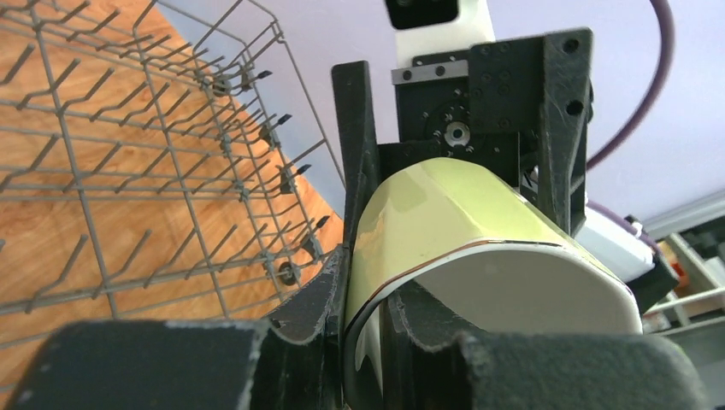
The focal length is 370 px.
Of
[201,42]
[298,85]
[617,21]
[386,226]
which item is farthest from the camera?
[298,85]

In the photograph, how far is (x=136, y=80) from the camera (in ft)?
1.658

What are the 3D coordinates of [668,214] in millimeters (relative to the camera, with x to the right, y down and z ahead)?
(594, 12, 725)

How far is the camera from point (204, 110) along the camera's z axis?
0.585 m

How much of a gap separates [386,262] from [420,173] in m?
0.057

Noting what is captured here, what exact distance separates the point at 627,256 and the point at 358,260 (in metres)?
0.399

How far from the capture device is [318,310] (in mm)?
83

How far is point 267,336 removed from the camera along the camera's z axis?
0.113 ft

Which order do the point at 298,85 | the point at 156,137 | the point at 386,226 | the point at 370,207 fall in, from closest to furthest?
the point at 386,226 → the point at 370,207 → the point at 156,137 → the point at 298,85

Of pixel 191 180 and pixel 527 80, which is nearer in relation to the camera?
pixel 527 80

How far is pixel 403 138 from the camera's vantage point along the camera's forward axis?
24.3cm

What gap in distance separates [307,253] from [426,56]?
0.410 metres

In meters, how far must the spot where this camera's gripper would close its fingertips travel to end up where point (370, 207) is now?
0.018

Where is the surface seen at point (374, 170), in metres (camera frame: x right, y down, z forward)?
(0.003, -0.022, 0.213)

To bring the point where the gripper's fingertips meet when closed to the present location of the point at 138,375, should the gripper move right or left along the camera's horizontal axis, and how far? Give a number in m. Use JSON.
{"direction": "left", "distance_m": 0.018}

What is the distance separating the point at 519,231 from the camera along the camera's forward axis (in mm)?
92

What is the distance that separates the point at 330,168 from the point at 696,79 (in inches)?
26.03

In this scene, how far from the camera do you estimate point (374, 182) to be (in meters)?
0.207

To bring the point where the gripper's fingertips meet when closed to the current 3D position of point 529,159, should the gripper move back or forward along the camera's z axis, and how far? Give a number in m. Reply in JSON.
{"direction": "forward", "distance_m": 0.068}

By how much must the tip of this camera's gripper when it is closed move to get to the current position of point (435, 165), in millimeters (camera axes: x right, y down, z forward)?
(29, -35, 5)

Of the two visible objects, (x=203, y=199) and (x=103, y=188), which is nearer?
(x=103, y=188)

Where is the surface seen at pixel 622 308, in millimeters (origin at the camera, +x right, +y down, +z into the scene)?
(71, 28, 102)

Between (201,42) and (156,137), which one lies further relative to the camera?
(201,42)

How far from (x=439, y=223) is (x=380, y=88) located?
24.87 inches

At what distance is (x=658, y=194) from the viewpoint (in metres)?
0.711

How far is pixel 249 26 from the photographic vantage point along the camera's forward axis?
66.5 cm

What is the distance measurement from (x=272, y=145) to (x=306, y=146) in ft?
0.610
